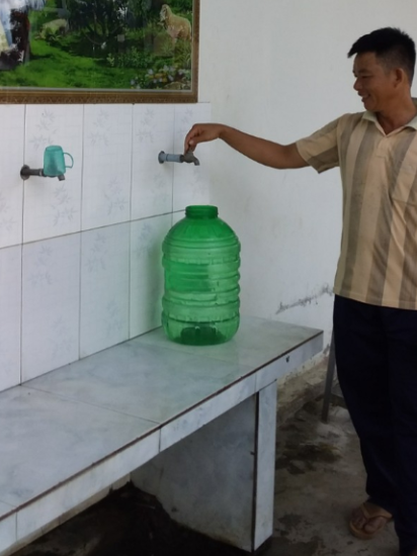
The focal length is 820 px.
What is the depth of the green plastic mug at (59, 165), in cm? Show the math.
Edge pixels: (59, 145), (60, 179)
Real span ≈ 8.0 cm
Apparent span = √((60 − 59)² + (179 − 145)²) = 34 px
Depth = focal length × real span / apparent span = 820 × 8.0 / 34 = 192.9 cm
